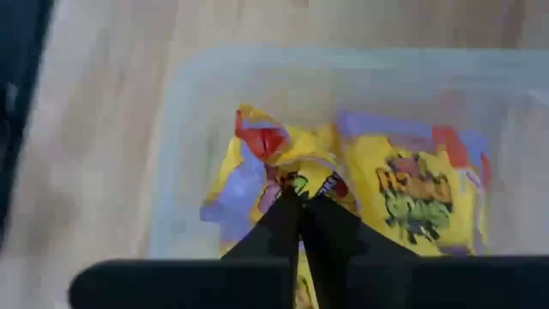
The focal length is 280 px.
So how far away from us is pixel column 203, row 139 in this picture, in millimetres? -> 186 mm
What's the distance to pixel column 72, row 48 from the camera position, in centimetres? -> 20.2 cm
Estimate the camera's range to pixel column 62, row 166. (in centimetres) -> 19.6 cm
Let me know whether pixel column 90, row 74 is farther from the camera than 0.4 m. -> No
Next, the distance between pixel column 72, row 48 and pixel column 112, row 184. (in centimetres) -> 10.5 cm
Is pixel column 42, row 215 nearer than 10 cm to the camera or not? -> No
